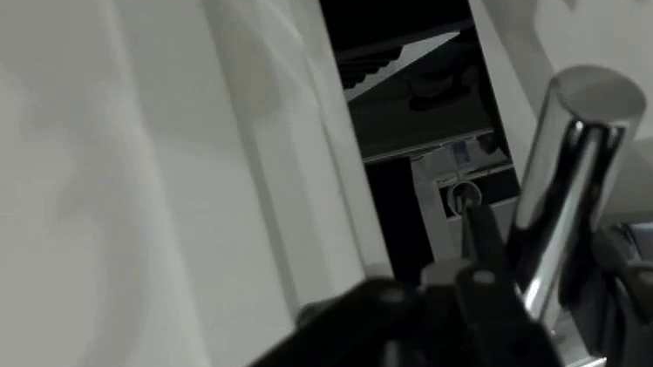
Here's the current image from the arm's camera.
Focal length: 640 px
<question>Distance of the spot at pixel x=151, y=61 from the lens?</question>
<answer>The depth is 21.9 centimetres.</answer>
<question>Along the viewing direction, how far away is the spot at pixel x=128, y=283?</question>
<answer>It's 21.1 centimetres away.</answer>
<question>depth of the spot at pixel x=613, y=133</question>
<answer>Somewhere near 12.4 centimetres.</answer>
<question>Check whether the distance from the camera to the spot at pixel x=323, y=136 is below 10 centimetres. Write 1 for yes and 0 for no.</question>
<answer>0</answer>
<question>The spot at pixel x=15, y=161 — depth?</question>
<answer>20.8 centimetres from the camera.</answer>
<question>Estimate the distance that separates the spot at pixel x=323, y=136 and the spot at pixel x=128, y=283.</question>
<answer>8.1 centimetres or so.</answer>
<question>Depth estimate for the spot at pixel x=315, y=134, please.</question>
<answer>It's 23.4 centimetres away.</answer>
